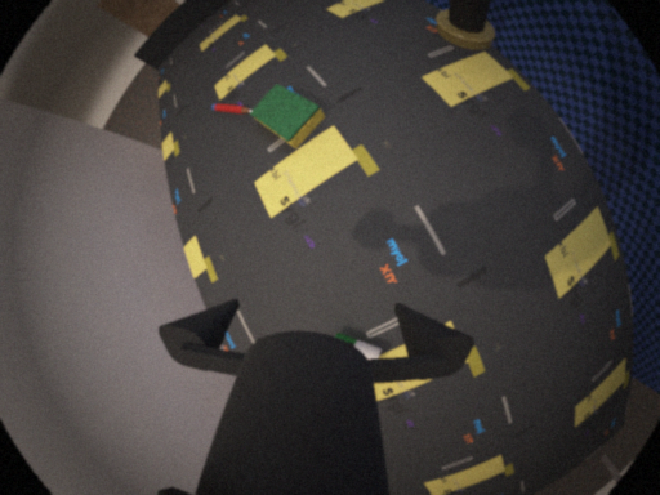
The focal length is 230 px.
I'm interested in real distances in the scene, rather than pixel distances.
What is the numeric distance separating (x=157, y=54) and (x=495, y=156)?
0.902 meters

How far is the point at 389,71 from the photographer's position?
22.9 cm

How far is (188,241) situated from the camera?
320mm

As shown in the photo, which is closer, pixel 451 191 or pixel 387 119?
pixel 451 191

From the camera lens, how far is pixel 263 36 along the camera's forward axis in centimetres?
29.6

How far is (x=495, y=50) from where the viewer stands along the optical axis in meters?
0.180

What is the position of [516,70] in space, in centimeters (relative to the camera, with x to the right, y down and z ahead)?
(25.5, -24.2, 17.3)

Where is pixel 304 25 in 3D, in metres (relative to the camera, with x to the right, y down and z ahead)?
(-0.044, -0.391, 0.270)

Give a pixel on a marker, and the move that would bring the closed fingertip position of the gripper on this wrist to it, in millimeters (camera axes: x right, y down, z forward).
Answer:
[231,108], offset (-142, -250, 149)

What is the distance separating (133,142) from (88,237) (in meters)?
0.502

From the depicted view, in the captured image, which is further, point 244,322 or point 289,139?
point 244,322

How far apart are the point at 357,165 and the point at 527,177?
0.199m

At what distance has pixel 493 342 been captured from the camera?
0.192 m

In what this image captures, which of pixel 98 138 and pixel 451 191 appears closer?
pixel 451 191

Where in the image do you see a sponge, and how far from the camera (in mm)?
(288, 115), 240 mm

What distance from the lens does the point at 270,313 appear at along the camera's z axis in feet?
0.890

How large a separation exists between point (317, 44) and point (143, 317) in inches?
27.77

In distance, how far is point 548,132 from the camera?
6.57 inches

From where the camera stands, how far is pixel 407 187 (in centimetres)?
22.5
